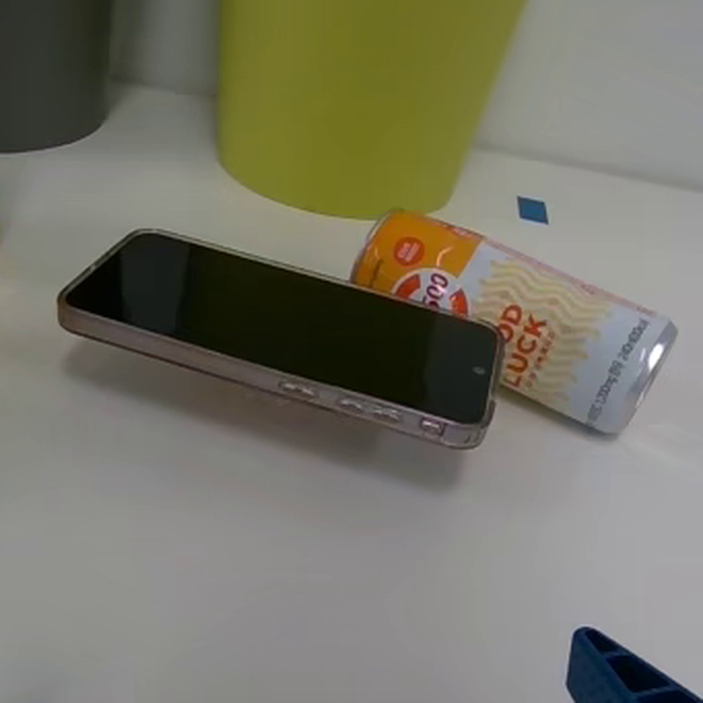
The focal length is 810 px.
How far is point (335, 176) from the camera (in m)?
0.47
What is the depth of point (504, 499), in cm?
30.3
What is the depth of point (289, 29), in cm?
41.9
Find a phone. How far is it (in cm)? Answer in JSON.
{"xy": [438, 376], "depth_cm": 29.0}
